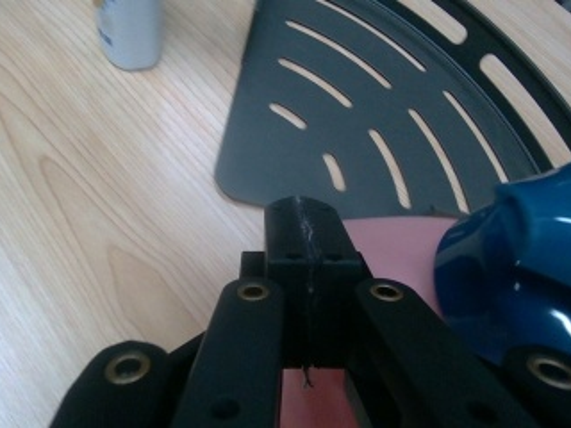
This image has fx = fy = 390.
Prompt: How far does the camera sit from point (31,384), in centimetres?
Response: 14.2 centimetres

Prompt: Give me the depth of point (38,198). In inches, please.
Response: 6.8 inches

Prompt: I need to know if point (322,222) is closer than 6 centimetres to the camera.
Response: no

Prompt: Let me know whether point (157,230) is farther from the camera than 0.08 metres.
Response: yes

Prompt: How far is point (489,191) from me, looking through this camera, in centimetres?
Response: 25.5 centimetres

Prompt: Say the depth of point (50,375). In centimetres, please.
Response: 14.5 centimetres

